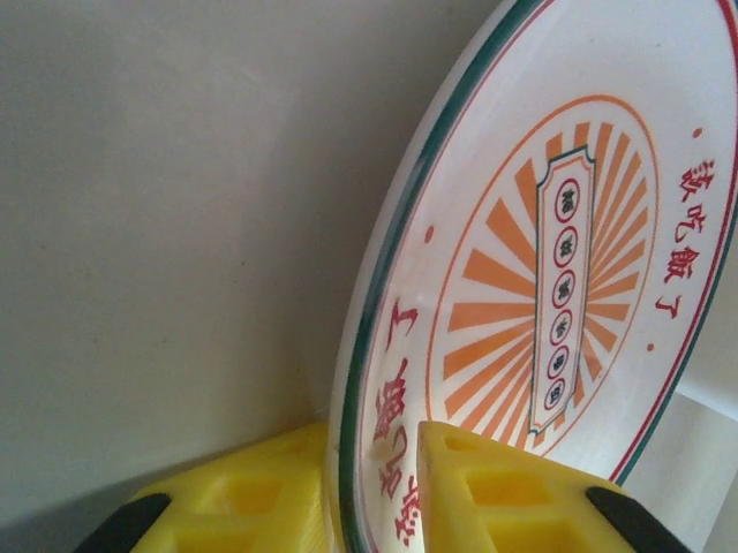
In the real scene, the sunburst plate seen at (554, 289) and the surface at (185, 508) are separated by 3.7 inches, point to point.
The z-distance from the camera to the sunburst plate seen at (554, 289) is 4.6 inches.
Going straight from the surface at (257, 25) to the surface at (57, 295) covers 1.6 inches.
